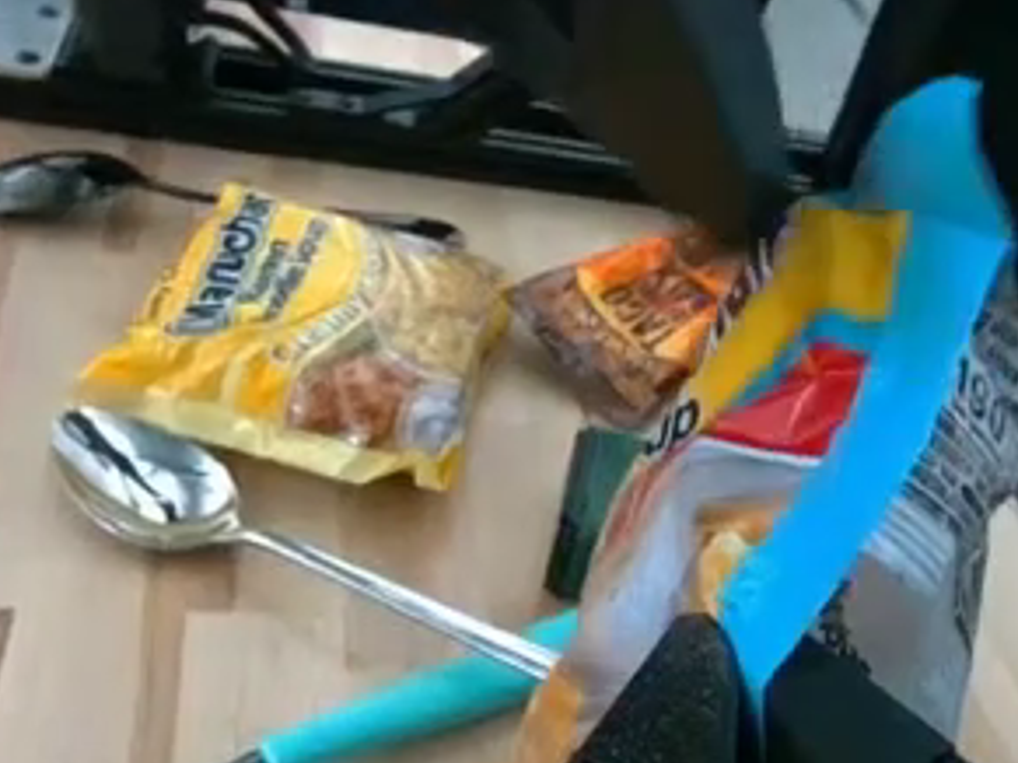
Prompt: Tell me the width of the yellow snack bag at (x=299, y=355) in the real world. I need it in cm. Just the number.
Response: 10.9

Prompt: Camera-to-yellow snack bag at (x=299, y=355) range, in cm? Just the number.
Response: 36.2

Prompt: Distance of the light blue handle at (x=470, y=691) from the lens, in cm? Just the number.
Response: 30.7

